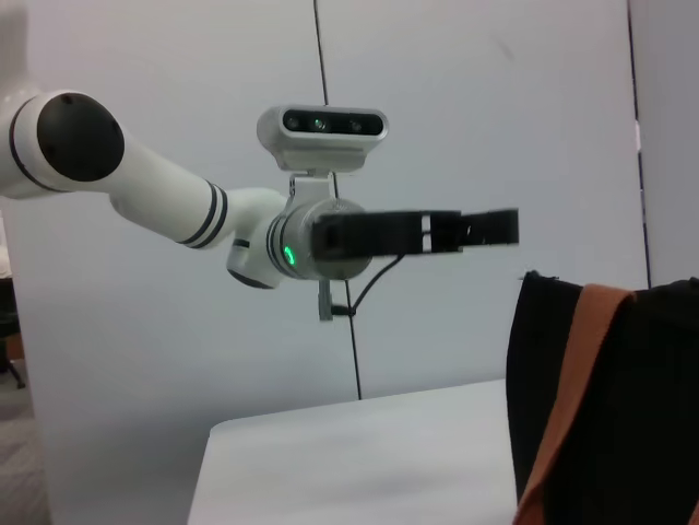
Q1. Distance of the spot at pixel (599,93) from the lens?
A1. 864 millimeters

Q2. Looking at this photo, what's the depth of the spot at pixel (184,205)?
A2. 530 millimeters

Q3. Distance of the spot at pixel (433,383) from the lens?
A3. 877 millimeters

